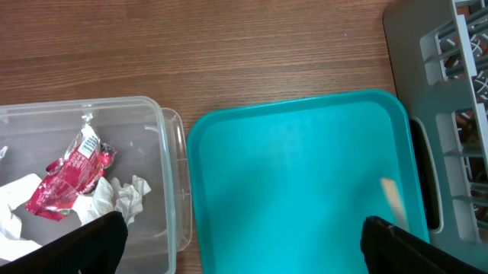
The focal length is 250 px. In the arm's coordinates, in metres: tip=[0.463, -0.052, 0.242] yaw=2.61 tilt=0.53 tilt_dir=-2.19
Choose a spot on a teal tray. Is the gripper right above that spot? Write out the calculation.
Teal tray: pixel (292, 159)
Going straight down, the gripper lands at: (234, 175)
Offset right in the image ≈ 0.080 m
Offset up in the image ≈ 0.022 m
Image right, in the arm's axes = (cos(yaw), sin(yaw)) = (cos(2.61), sin(2.61)) = (-0.862, 0.507)
Image up, in the arm's axes = (-sin(yaw), cos(yaw)) = (-0.507, -0.862)
Move = offset right × image right + offset up × image up = 0.080 × (-0.862, 0.507) + 0.022 × (-0.507, -0.862) = (-0.080, 0.022) m
Goal = tip + move = (0.463, -0.052) + (-0.080, 0.022) = (0.383, -0.030) m
Length of the move = √((-0.080)² + 0.022²) = 0.083 m
Lined up (within 0.02 m)? 0.083 ≥ 0.02, so no
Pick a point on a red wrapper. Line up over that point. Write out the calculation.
Red wrapper: pixel (75, 172)
Going straight down, the gripper lands at: (234, 175)
Offset right in the image ≈ -0.193 m
Offset up in the image ≈ 0.005 m
Image right, in the arm's axes = (cos(yaw), sin(yaw)) = (cos(2.61), sin(2.61)) = (-0.862, 0.507)
Image up, in the arm's axes = (-sin(yaw), cos(yaw)) = (-0.507, -0.862)
Move = offset right × image right + offset up × image up = -0.193 × (-0.862, 0.507) + 0.005 × (-0.507, -0.862) = (0.164, -0.102) m
Goal = tip + move = (0.463, -0.052) + (0.164, -0.102) = (0.627, -0.154) m
Length of the move = √(0.164² + (-0.102)²) = 0.193 m
Already lined up (within 0.02 m)? 0.193 ≥ 0.02, so no
